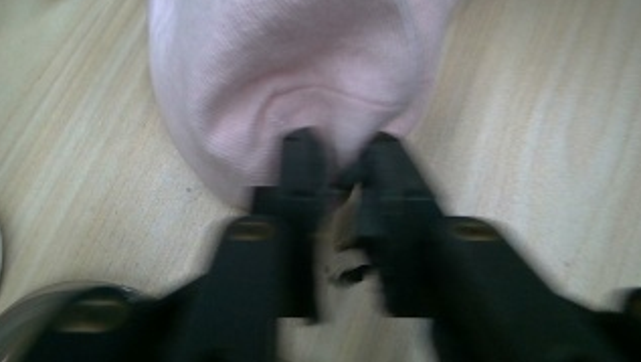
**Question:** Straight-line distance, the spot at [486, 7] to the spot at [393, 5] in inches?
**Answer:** 3

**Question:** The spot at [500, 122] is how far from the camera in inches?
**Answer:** 5

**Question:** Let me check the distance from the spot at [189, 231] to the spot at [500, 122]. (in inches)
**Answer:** 4

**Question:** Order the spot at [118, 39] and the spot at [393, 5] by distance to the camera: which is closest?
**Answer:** spot at [393, 5]

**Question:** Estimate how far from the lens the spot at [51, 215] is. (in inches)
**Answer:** 5

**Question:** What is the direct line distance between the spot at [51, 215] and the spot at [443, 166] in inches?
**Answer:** 5

